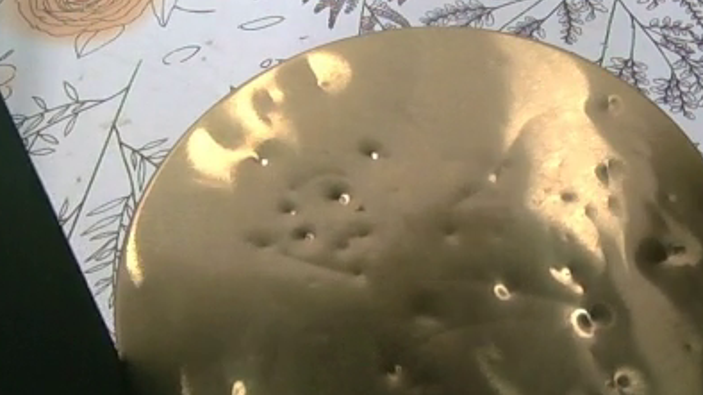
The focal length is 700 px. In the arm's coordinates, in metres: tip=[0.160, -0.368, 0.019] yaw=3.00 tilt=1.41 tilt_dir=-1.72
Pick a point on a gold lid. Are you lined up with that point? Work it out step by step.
Gold lid: at (432, 283)
Spot straight below the gripper: (438, 343)
Gap right in the picture ~ -0.001 m
Gap up in the picture ~ -0.018 m, ignoring height (the point only appears above the landing spot because of the viewpoint)
Picture right, in the arm's axes = (cos(yaw), sin(yaw)) = (cos(3.00), sin(3.00)) = (-0.990, 0.141)
Picture up, in the arm's axes = (-sin(yaw), cos(yaw)) = (-0.141, -0.990)
Move = gap right * picture right + gap up * picture up = -0.001 * (-0.990, 0.141) + (-0.018) * (-0.141, -0.990) = (0.004, 0.018) m
Goal = tip + move = (0.160, -0.368) + (0.004, 0.018) = (0.164, -0.350) m
Length of the move = sqrt(0.004**2 + 0.018**2) = 0.018 m
Lined up (within 0.02 m)? 0.018 < 0.02, so yes
